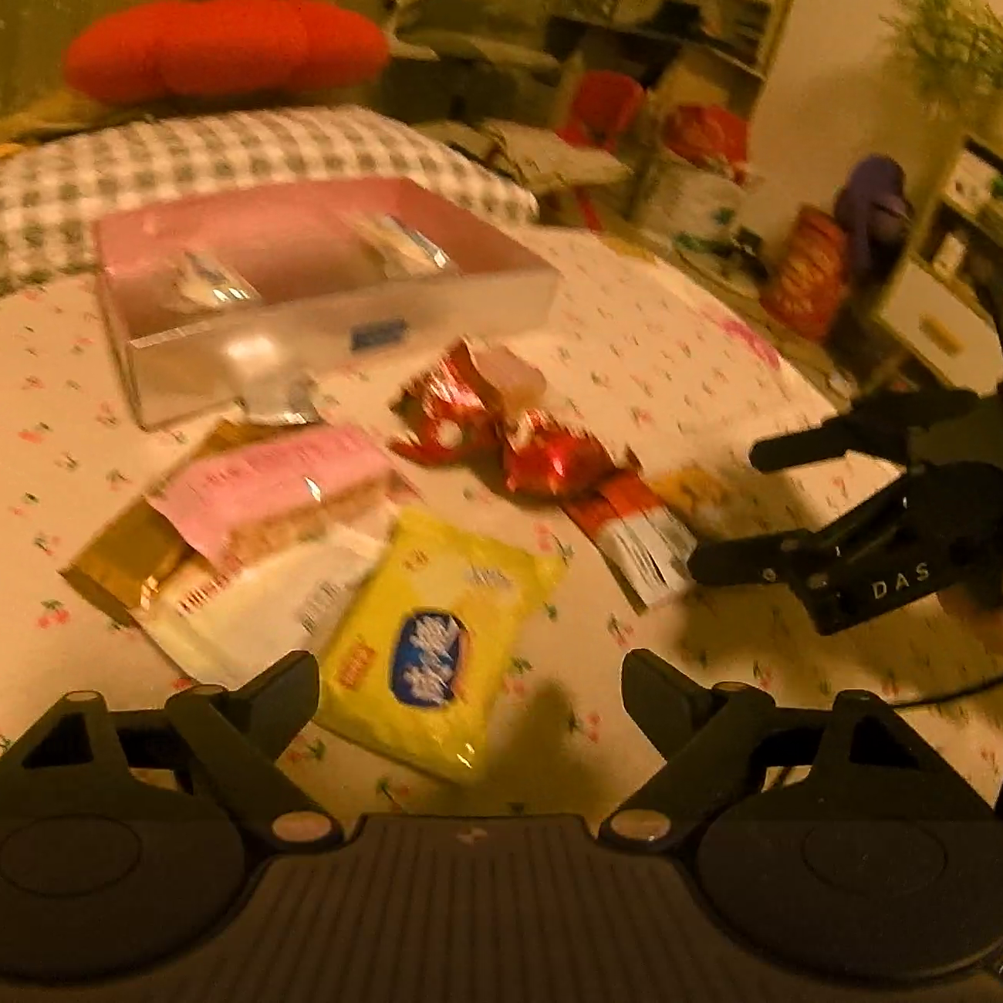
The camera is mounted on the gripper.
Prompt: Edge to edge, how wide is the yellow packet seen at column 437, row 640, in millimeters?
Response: 52 millimeters.

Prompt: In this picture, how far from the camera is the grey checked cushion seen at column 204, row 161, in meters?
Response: 0.343 meters.

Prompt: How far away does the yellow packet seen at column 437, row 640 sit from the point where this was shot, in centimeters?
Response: 17.4 centimeters.

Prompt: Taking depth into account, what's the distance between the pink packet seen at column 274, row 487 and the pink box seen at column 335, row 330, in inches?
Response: 4.4 inches.

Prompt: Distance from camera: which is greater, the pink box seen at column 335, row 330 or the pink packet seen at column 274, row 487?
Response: The pink box.

